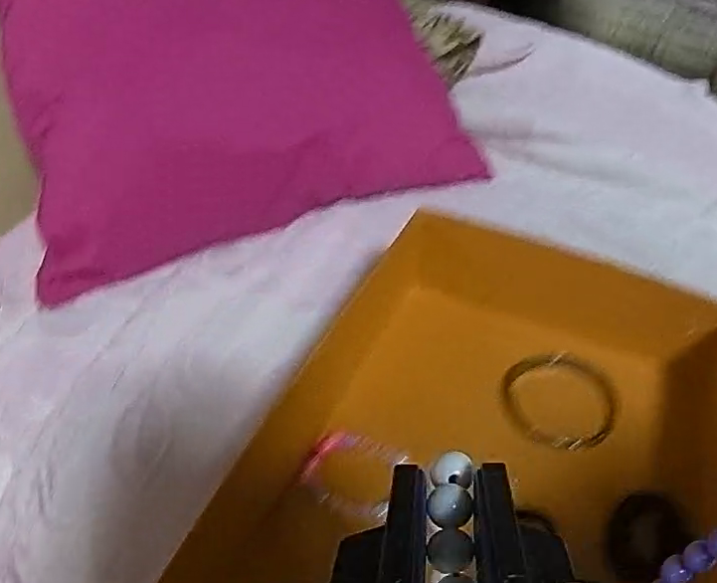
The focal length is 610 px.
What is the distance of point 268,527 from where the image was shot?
0.841ft

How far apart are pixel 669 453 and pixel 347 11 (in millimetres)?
397

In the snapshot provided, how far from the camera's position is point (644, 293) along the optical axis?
314 mm

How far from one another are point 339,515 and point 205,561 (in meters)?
0.071

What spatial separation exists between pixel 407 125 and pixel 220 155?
0.165 metres

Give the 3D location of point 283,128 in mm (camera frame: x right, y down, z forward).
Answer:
(-52, -110, 405)

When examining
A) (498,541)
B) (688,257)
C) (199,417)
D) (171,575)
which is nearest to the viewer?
(498,541)

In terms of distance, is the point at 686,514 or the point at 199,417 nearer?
the point at 686,514

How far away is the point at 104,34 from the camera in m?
0.351

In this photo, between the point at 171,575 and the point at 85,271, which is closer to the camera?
the point at 171,575

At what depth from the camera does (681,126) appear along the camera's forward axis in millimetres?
601

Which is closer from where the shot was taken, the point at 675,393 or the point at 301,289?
the point at 675,393

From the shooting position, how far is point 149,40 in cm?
36.3

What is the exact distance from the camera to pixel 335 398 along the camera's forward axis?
306 millimetres

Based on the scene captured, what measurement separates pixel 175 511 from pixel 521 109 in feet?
1.719

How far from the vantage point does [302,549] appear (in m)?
0.249

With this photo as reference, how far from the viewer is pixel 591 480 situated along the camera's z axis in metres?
0.276

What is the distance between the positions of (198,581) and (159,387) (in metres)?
0.134

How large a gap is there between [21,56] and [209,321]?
22.3 centimetres

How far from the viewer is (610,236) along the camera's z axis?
0.479 metres

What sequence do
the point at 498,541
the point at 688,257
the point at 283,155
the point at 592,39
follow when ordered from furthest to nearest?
the point at 592,39
the point at 688,257
the point at 283,155
the point at 498,541

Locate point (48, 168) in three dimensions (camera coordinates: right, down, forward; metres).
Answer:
(-0.203, -0.081, 0.356)

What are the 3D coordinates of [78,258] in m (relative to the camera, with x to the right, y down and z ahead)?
(-0.182, -0.023, 0.365)
